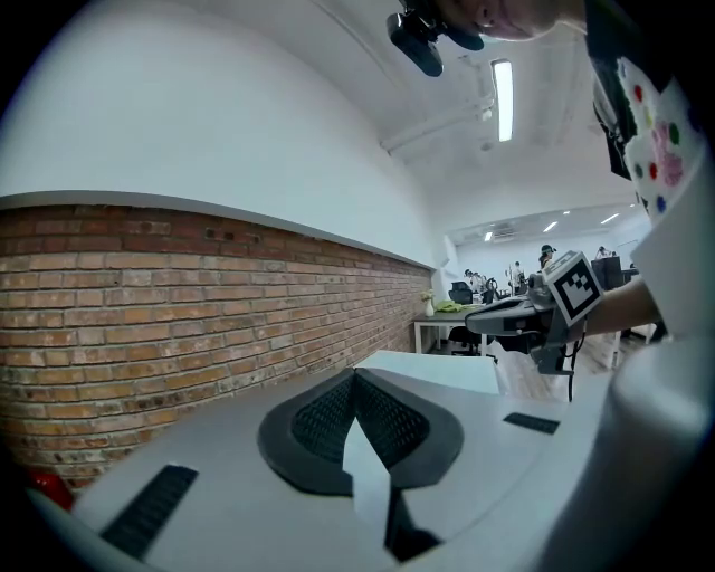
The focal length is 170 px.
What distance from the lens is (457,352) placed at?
7.337ft

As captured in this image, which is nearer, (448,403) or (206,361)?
(448,403)

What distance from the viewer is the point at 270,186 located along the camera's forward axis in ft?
1.912

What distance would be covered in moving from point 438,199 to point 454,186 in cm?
39.9

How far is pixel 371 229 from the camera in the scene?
1165 millimetres

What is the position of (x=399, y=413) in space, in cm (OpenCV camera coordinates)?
(2.2, 6.1, 6.9)

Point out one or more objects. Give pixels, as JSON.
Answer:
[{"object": "cloth", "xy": [365, 475]}]

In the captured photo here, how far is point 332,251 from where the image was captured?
103.0 centimetres

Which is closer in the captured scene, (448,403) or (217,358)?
(448,403)

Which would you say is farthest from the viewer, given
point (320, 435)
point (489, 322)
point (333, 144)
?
point (333, 144)

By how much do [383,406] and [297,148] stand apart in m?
1.034

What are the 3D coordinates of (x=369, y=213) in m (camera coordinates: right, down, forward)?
(0.115, -0.547, 1.172)

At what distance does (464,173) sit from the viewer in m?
2.453

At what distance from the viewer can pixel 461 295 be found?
9.106 feet

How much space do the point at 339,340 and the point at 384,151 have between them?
81.12 inches

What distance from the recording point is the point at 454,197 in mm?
2675

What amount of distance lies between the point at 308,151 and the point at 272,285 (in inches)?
29.26

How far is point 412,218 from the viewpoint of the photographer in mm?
2039
